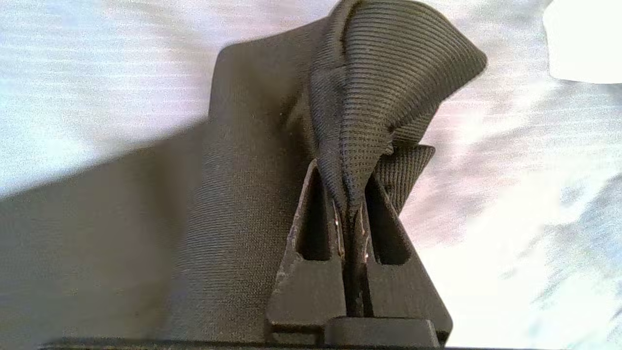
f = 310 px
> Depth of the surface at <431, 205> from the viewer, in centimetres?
About 19.0 centimetres.
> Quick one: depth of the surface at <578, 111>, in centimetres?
About 17.9 centimetres.
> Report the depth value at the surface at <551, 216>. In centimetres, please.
About 18.1 centimetres.
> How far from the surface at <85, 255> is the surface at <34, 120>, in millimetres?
About 93 millimetres.
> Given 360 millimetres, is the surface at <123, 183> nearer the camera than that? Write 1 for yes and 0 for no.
1
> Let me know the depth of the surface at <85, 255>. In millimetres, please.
About 198 millimetres.
